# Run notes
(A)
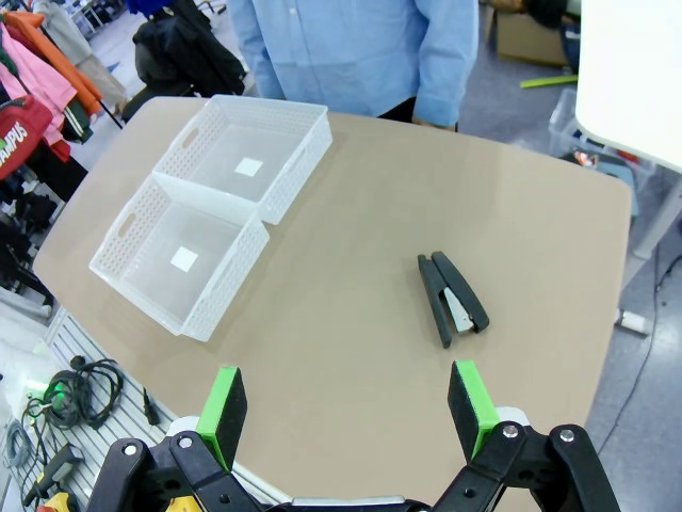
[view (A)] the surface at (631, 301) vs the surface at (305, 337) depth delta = 0.69 metres
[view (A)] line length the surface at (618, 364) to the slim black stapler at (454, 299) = 1.15 metres
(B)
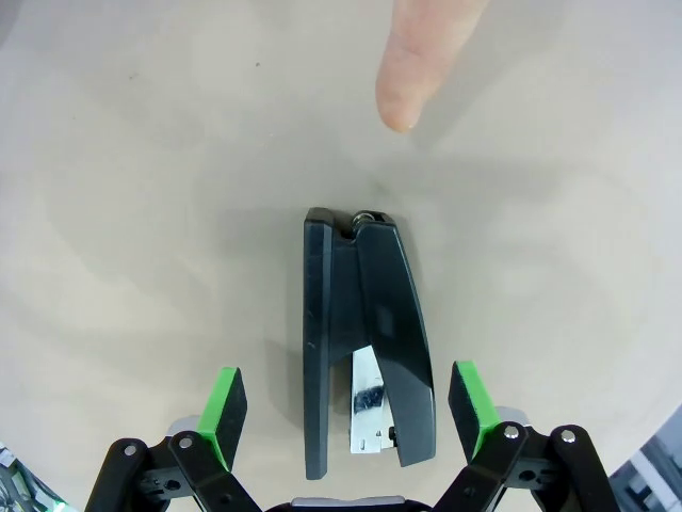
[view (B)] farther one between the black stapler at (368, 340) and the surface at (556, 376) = the surface at (556, 376)
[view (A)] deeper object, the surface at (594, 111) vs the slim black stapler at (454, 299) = the surface at (594, 111)
